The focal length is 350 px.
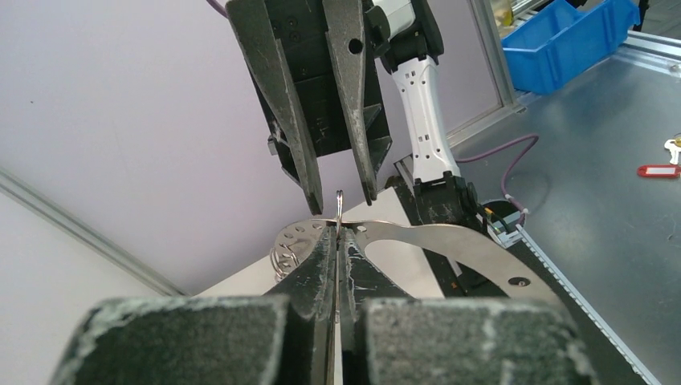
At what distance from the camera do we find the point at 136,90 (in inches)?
27.18

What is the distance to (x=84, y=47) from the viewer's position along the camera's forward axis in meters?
0.635

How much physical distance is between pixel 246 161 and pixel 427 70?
0.470 m

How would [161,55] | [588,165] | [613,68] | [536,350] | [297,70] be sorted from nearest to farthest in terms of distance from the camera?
[536,350], [297,70], [588,165], [161,55], [613,68]

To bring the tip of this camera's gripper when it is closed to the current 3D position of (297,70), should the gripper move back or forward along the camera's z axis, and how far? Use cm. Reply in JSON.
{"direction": "forward", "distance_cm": 5.3}

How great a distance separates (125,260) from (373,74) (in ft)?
3.064

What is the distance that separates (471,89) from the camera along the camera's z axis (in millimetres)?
784

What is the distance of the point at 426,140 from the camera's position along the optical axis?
52.5cm

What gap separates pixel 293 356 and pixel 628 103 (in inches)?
31.76

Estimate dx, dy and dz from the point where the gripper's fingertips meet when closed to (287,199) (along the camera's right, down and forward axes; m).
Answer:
(-0.140, -0.003, 0.735)

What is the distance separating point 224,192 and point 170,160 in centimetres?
14.0

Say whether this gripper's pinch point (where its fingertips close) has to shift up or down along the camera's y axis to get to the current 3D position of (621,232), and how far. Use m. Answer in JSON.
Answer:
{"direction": "down", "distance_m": 0.036}

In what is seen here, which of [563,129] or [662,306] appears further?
[563,129]

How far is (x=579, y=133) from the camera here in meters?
0.636

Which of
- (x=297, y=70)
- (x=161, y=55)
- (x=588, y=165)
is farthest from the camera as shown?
(x=161, y=55)

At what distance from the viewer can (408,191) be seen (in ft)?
2.578

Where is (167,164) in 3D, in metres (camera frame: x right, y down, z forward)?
(-0.400, -0.068, 0.785)

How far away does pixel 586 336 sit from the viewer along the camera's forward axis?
41.3 cm

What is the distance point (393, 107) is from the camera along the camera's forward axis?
31.16 inches

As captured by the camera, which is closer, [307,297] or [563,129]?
[307,297]

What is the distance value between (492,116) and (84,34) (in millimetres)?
846

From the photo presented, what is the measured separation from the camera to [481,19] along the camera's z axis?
694 mm

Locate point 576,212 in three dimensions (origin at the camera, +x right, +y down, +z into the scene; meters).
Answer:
(0.364, 0.030, 0.532)

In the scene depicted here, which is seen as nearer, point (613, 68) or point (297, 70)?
point (297, 70)

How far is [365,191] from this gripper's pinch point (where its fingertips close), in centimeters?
2.4

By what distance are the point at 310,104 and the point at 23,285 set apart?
0.802 metres

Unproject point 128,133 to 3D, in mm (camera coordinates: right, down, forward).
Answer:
(-459, -129, 734)
